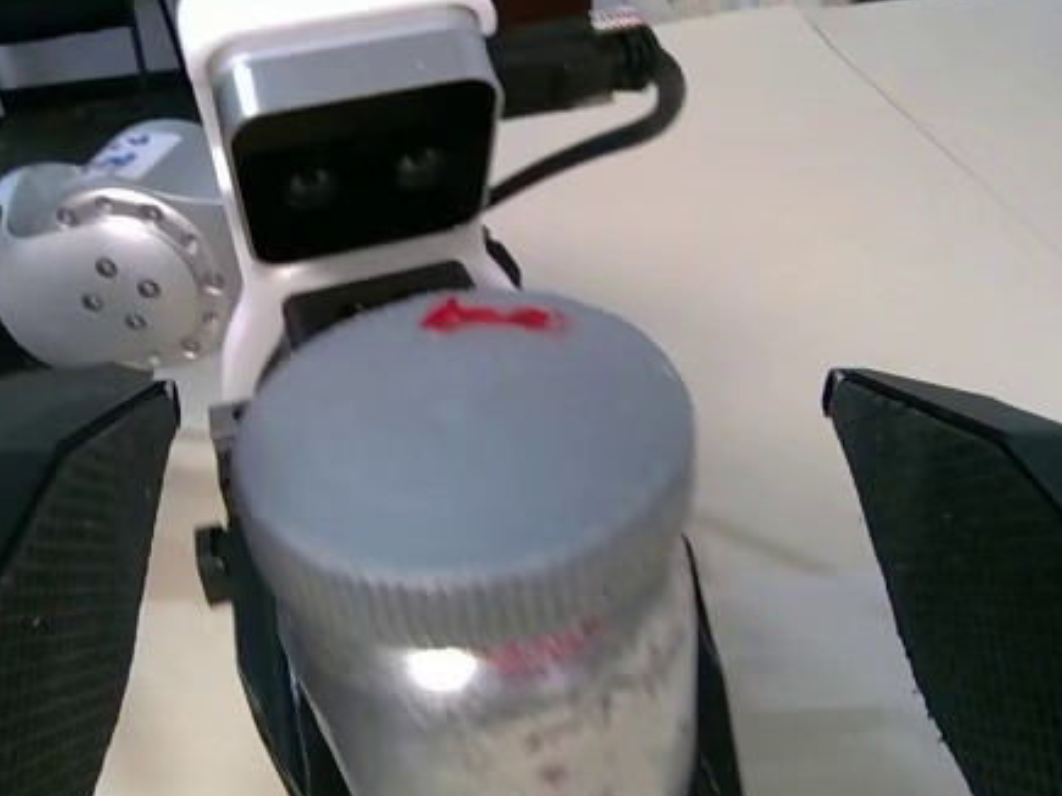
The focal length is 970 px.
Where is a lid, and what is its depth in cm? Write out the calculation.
Location: (460, 470)
Endpoints: (233, 468), (692, 468)
Apparent size = 692 - 233 = 459 px
True size ~ 4.9 cm
Distance from the camera = focal length * true size / apparent size = 970 * 4.9 / 459 = 10.4 cm
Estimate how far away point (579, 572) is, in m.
0.089
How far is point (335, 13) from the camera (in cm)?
15.1
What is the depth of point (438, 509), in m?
0.093
